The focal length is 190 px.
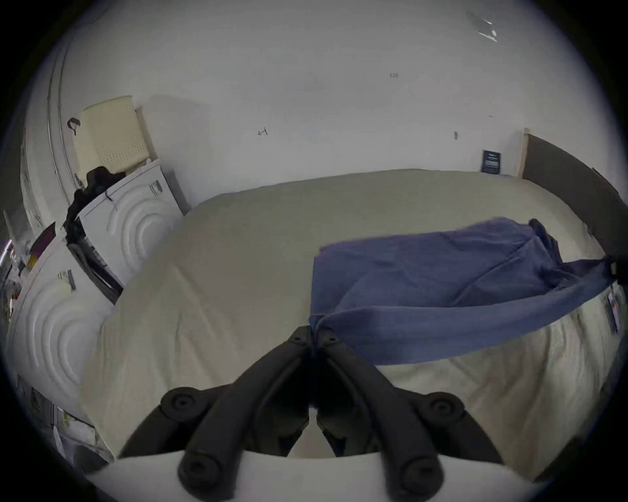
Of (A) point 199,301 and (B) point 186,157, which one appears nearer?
(A) point 199,301

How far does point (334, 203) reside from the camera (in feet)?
1.990

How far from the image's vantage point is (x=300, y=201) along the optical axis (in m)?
0.661

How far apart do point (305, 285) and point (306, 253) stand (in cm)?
9.5

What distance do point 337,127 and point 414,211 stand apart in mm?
517

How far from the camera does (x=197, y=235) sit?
0.596 meters

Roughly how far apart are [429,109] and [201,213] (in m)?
1.182

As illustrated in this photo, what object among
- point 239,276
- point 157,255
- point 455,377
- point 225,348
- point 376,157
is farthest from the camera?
point 376,157

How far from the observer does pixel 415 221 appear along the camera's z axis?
1.484ft

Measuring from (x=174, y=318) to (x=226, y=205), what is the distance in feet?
1.952

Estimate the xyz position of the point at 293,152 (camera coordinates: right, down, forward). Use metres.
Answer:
(-0.100, -0.468, 0.791)

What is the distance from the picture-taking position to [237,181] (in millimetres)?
898

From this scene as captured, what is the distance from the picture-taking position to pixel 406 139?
0.695 m

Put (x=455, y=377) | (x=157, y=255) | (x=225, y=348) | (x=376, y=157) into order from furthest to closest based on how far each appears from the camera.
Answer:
1. (x=376, y=157)
2. (x=157, y=255)
3. (x=225, y=348)
4. (x=455, y=377)

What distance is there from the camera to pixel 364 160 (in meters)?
0.793

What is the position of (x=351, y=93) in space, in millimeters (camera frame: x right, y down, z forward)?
(156, -673, 591)

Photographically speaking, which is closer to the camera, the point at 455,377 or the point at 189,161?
the point at 455,377

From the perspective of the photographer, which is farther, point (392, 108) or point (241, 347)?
point (392, 108)

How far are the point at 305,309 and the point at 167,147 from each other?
3.866 ft

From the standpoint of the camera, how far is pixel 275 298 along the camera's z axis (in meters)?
0.332

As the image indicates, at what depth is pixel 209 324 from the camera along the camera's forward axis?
11.91 inches

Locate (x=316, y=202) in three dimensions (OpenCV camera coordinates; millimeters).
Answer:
(6, -170, 629)

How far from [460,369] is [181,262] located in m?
0.700
